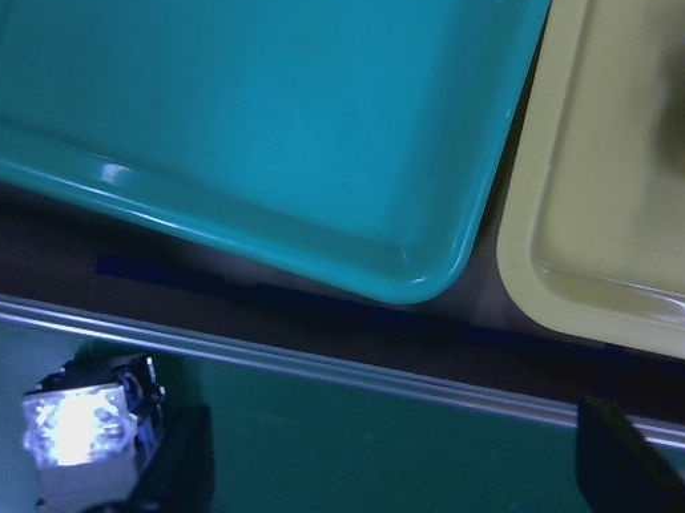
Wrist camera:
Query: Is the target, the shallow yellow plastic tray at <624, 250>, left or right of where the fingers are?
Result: Right
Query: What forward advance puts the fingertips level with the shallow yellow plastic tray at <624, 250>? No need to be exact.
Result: 13 cm
